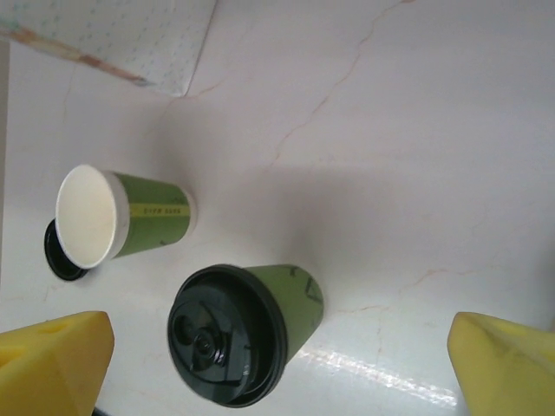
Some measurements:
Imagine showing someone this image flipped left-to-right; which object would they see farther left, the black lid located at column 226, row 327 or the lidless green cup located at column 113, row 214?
The black lid
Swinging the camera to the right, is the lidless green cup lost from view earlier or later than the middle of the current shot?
Earlier
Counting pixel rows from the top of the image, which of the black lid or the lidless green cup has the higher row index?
The black lid
